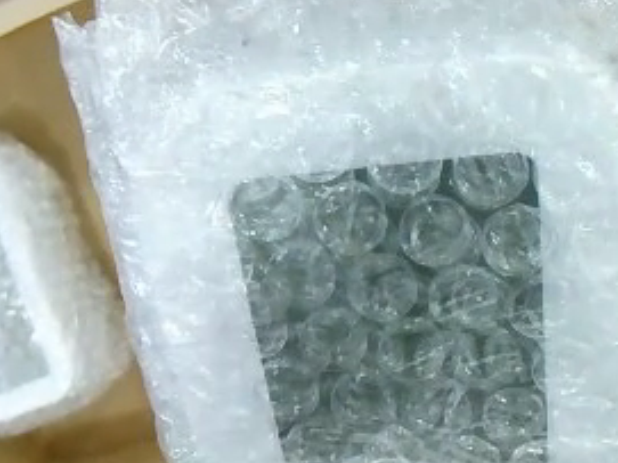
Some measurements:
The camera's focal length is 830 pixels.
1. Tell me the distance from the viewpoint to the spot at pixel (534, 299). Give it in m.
About 0.107m.
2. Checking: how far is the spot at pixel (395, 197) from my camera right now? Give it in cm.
Somewhere near 10.3cm.
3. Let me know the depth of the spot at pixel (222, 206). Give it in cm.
Roughly 10.6cm from the viewpoint.
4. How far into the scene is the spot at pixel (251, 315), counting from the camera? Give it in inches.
Depth: 4.4in.
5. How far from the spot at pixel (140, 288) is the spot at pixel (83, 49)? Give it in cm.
Somewhere around 3.3cm.
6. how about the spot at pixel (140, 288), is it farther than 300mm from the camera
No
